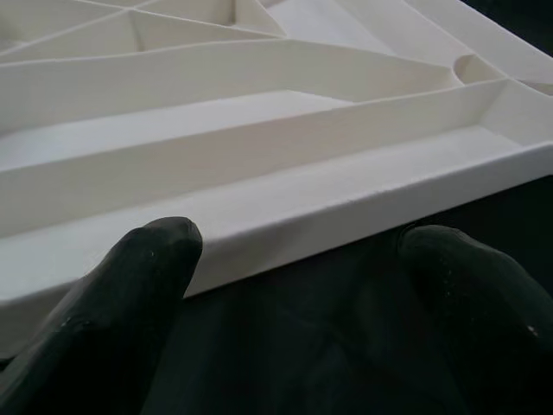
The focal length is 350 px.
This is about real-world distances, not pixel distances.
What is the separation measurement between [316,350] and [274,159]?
0.085m

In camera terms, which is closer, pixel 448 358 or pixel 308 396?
pixel 448 358

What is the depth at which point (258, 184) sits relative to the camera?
0.544ft

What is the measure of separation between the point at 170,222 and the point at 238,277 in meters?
0.051

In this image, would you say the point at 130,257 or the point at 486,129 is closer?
the point at 130,257

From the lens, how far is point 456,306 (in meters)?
0.074

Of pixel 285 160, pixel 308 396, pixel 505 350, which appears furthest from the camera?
pixel 285 160

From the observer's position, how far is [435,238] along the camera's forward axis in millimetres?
85

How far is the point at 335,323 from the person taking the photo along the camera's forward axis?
0.137 metres

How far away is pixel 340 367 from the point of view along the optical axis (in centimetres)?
12.8

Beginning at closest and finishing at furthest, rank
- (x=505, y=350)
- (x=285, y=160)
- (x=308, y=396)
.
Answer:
(x=505, y=350) < (x=308, y=396) < (x=285, y=160)

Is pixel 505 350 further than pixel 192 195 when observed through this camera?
No

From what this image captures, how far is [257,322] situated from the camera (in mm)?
134

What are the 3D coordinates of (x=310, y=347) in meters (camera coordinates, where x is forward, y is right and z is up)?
(0.131, 0.013, -0.054)

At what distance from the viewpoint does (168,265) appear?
76mm

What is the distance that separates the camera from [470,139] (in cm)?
21.5

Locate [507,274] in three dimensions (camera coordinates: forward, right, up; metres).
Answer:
(0.069, 0.046, -0.014)

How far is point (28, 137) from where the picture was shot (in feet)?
0.572

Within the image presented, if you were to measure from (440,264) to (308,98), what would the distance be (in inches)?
6.52

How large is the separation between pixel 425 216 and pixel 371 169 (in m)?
0.040

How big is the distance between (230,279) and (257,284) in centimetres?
1.3

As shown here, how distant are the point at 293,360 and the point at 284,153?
0.089 m

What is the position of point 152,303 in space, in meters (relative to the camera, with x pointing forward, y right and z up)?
(0.067, -0.024, -0.019)
